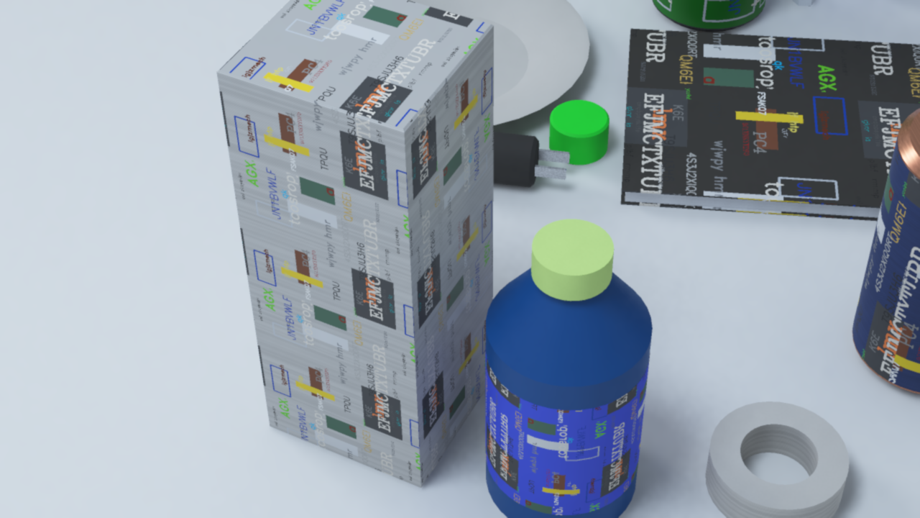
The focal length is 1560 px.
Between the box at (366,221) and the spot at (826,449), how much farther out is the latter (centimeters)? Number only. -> 8.5
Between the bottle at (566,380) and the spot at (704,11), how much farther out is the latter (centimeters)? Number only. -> 30.1
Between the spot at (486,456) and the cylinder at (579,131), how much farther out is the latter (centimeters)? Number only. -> 14.9
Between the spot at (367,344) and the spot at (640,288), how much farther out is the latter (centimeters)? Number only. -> 13.2
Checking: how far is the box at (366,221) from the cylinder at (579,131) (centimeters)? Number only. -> 25.6
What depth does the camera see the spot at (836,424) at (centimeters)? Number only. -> 68.3
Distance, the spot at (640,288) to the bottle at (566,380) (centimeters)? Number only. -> 17.7
